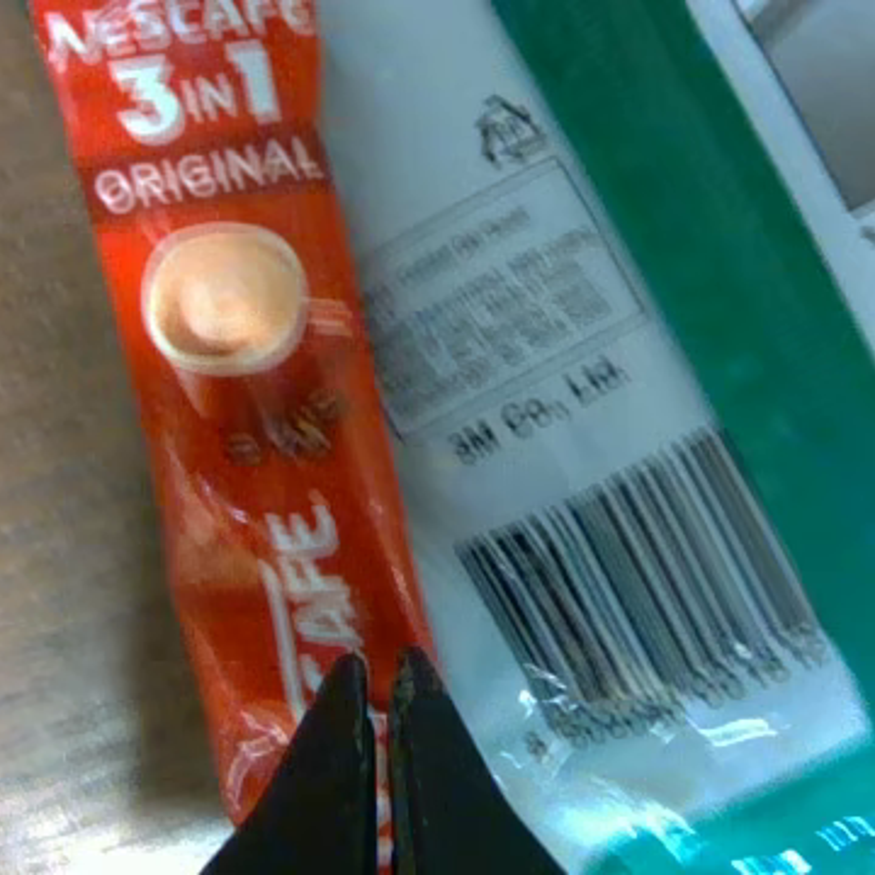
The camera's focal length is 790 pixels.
Edge to edge, the barcode spans 3 centimetres.
The pinched orange packet has a depth from the camera of 9 centimetres.
